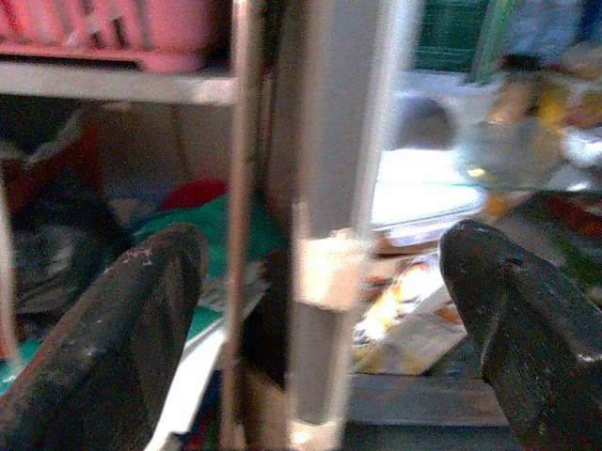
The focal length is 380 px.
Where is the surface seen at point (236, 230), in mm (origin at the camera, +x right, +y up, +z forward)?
(-68, -8, 390)

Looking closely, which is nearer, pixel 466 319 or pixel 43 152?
pixel 466 319

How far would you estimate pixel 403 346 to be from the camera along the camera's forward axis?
1.430 feet

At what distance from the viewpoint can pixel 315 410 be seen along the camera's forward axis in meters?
0.262

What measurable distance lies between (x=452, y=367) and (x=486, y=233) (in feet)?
1.400

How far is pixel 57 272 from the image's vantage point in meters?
0.430

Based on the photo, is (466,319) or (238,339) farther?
(238,339)

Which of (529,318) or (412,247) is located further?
(412,247)

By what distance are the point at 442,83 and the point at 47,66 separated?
0.310 meters

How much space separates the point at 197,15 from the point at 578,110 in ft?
1.283

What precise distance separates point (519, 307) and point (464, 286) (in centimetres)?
2.1

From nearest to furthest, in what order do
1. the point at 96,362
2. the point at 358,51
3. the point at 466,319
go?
the point at 96,362
the point at 466,319
the point at 358,51

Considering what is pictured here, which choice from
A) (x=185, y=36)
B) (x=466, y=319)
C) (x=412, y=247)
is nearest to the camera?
(x=466, y=319)

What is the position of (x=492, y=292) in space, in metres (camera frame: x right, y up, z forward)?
(0.037, -0.014, 0.076)

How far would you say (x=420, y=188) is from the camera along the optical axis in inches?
14.77

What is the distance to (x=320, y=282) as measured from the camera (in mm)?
199

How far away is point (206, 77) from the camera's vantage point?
313 millimetres

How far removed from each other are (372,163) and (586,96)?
14.92 inches

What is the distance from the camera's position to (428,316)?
1.354ft

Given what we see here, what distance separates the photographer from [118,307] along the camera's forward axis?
62mm

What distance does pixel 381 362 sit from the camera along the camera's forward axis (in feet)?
1.477

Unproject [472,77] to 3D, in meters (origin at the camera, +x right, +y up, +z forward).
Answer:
(0.124, 0.107, 0.284)

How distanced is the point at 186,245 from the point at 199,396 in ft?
1.325
